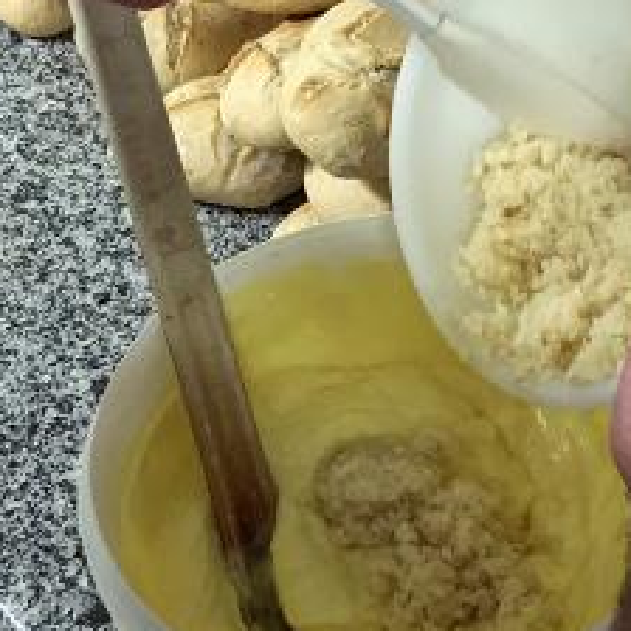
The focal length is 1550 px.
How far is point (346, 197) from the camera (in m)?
0.799
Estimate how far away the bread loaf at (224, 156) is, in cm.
84.7
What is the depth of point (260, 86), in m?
0.819
